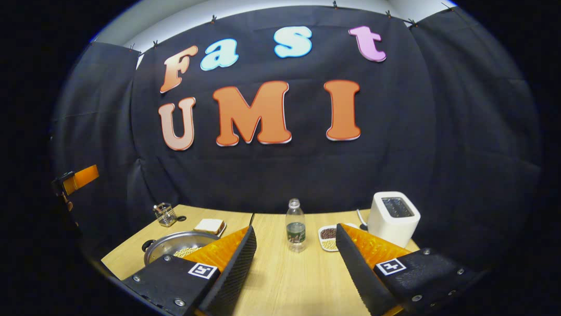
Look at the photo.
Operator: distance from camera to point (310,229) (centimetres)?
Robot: Its depth is about 59.4 centimetres.
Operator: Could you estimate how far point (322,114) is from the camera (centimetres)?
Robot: 68.6 centimetres or so.
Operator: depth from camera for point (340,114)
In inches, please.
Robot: It's roughly 26.6 inches from the lens.
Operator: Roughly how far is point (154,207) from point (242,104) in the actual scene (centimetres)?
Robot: 67.6 centimetres
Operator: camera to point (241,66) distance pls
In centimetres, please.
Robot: Maybe 64.9 centimetres.
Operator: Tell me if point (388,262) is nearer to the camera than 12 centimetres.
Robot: yes
